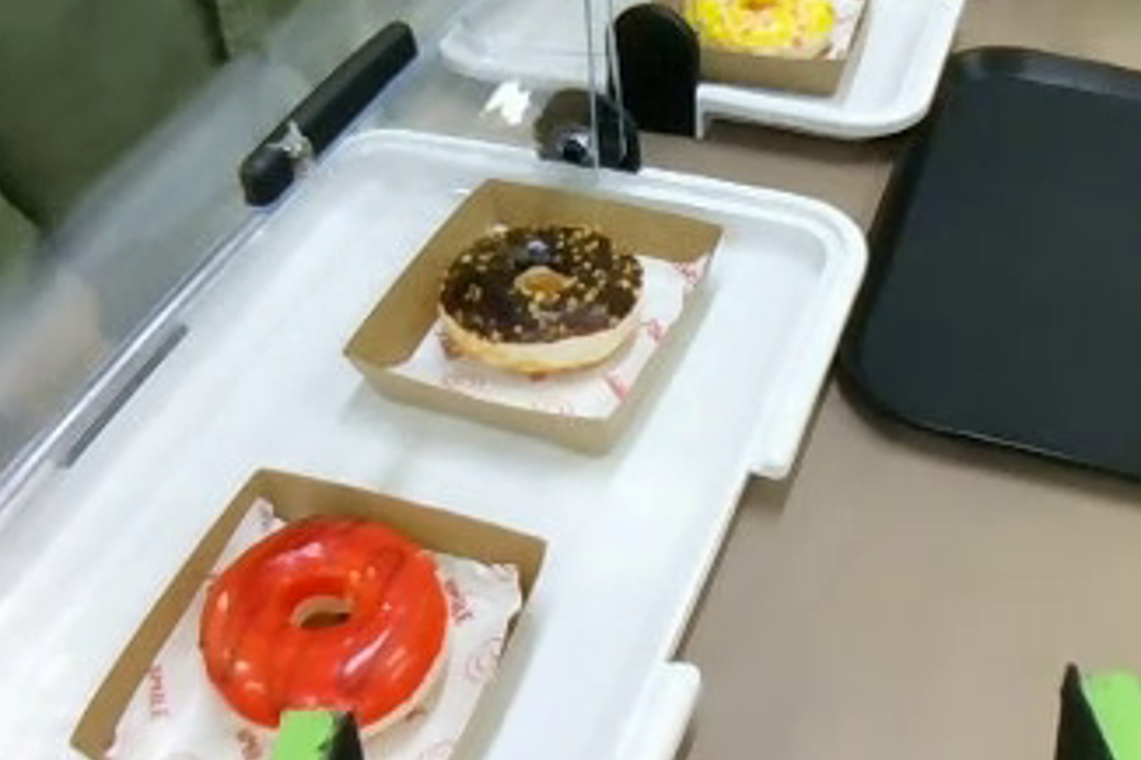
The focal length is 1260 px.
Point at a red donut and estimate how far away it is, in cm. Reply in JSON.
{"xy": [323, 618], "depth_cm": 44.9}
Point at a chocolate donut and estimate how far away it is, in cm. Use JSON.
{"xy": [540, 299], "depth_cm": 57.3}
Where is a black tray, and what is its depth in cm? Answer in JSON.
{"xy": [1118, 285], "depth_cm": 60.7}
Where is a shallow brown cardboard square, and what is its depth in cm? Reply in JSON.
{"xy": [386, 337], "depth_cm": 56.9}
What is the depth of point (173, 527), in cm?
51.9
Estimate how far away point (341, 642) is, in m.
0.431
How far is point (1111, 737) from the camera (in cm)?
12.3
